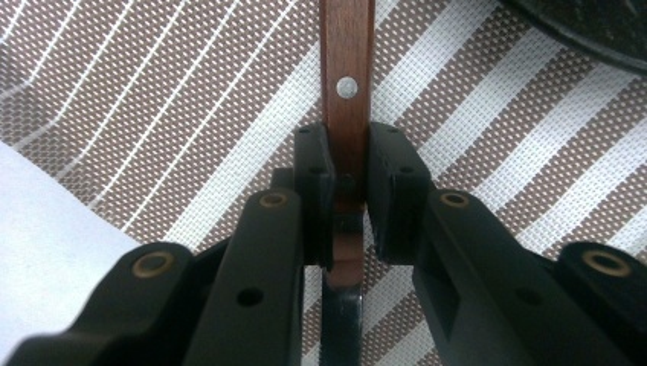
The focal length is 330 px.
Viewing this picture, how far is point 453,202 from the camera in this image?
0.254 ft

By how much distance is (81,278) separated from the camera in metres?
0.122

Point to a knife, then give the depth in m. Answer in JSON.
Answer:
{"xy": [347, 84], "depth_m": 0.088}

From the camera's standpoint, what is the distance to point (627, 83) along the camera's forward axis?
0.319 feet

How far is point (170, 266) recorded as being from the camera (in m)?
0.062

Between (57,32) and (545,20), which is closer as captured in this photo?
(545,20)

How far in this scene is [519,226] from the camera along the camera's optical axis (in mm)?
108

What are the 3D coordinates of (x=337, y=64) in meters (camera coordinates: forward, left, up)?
(0.086, -0.004, 0.031)

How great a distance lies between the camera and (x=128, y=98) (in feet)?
0.344

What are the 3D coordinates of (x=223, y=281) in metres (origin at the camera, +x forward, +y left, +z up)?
(0.056, 0.017, -0.017)

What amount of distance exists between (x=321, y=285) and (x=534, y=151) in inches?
3.14

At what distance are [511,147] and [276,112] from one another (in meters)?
0.074

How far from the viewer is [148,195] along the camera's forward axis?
11.2cm

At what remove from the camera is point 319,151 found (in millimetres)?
83

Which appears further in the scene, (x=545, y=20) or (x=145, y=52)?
(x=145, y=52)

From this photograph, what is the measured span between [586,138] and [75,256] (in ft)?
0.582
